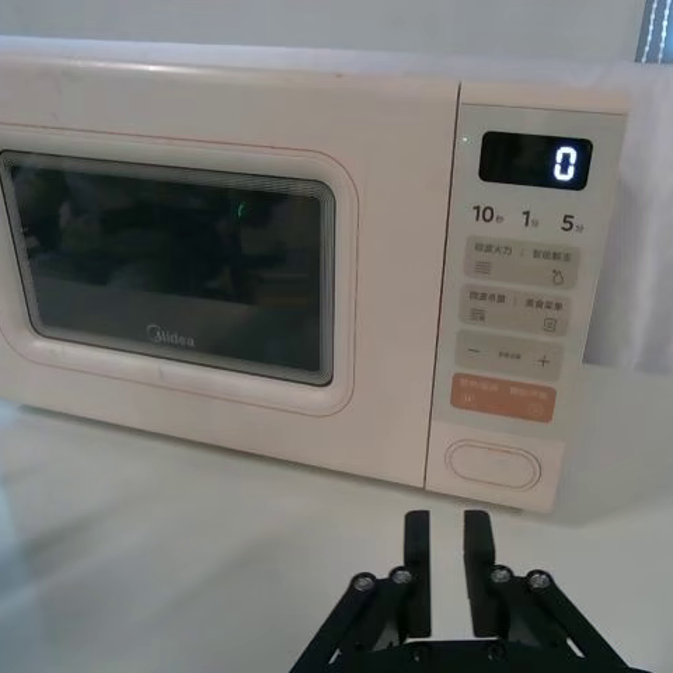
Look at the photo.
The wide pill-shaped button: how long? 5.8 cm
distance camera the door 34.3 cm
